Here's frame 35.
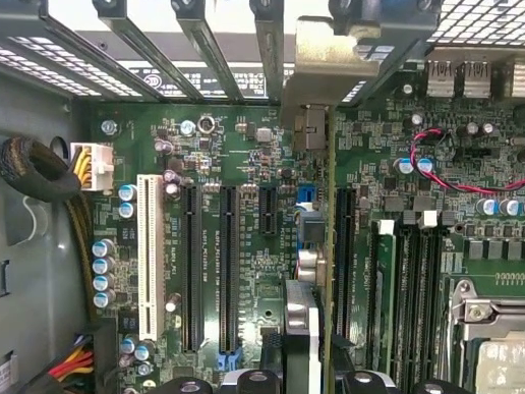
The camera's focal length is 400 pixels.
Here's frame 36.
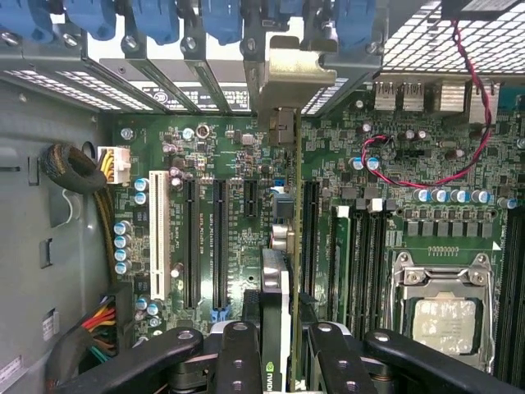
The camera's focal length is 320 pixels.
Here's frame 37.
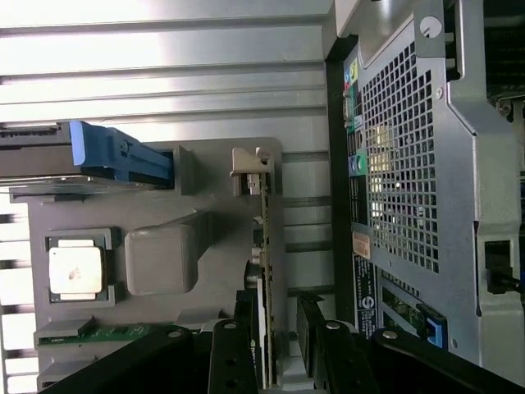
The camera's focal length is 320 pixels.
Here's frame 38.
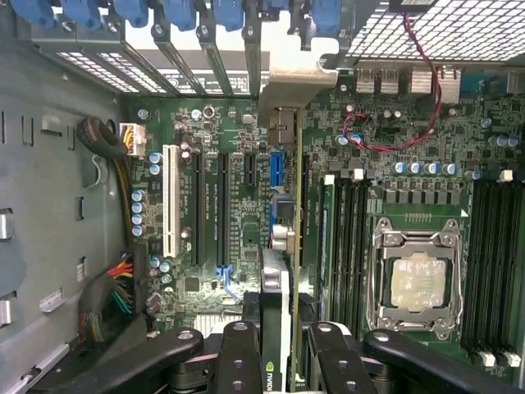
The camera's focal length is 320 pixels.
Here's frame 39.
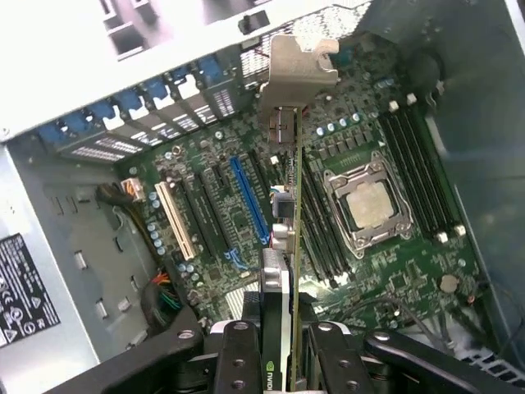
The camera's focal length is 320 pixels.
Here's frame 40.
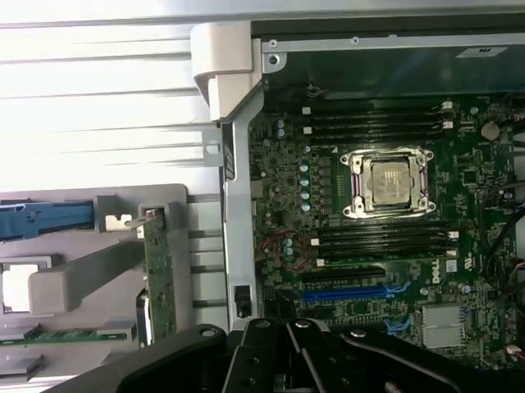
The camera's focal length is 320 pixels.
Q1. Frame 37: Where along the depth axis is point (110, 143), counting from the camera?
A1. about 133 millimeters

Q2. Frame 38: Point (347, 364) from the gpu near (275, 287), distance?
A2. about 47 millimeters

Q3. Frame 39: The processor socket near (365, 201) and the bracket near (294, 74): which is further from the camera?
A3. the processor socket

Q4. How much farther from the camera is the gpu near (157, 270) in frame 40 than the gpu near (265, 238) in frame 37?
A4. 96 millimeters

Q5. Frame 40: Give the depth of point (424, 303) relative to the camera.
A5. about 353 millimeters

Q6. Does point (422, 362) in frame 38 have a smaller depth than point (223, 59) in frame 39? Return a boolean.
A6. true

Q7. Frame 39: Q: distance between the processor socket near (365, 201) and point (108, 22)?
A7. about 329 millimeters

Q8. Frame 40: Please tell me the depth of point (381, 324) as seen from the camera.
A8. about 351 millimeters

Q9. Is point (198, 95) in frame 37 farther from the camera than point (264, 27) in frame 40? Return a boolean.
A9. true

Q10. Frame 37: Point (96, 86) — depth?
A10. about 281 millimeters

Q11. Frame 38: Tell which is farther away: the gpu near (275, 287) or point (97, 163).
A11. point (97, 163)

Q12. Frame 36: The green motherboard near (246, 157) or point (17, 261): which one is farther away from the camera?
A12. the green motherboard near (246, 157)

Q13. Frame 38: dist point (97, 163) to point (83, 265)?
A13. about 67 millimeters

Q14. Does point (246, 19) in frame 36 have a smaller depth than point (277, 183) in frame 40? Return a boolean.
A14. true

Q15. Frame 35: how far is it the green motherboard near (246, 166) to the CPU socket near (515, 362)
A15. about 180 millimeters

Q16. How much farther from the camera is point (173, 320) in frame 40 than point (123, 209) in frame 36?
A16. 115 millimeters

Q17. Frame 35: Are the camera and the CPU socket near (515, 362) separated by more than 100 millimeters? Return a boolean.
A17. true

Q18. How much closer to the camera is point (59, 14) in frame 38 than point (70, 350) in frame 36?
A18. 31 millimeters

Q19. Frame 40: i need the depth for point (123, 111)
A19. about 358 millimeters

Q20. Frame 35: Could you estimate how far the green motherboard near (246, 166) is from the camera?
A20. about 215 millimeters

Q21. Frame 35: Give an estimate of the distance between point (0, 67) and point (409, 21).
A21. about 140 millimeters

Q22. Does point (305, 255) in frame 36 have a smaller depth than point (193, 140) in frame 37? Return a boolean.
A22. true

